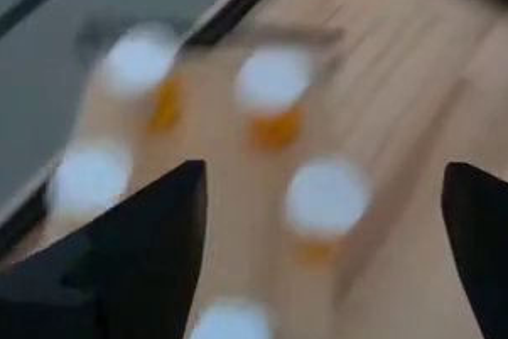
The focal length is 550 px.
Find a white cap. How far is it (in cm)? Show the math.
Pixel: (328, 196)
Edge pixels: (286, 198), (368, 198)
Apparent span = 368 - 286 = 82 px
Actual span ≈ 4.7 cm
Depth = focal length × actual span / apparent span = 550 × 4.7 / 82 = 31.5 cm
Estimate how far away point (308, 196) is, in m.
0.311
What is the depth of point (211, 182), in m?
0.389
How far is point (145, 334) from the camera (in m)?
0.071
